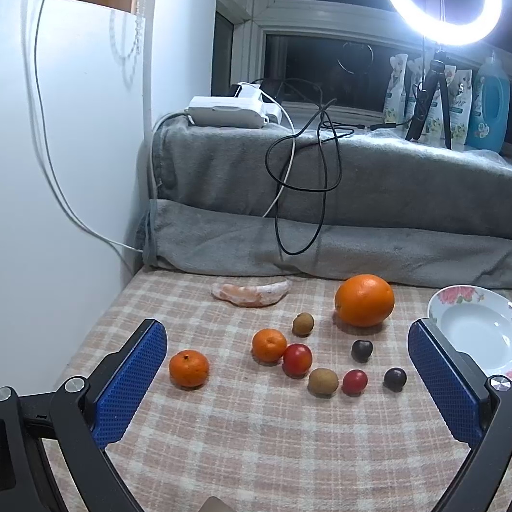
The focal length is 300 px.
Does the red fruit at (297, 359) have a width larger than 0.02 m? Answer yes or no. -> Yes
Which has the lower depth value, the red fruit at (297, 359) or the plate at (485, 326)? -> Closer: the red fruit
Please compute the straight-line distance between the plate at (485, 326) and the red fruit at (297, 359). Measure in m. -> ~0.278 m
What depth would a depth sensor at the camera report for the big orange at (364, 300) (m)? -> Approximately 0.330 m.
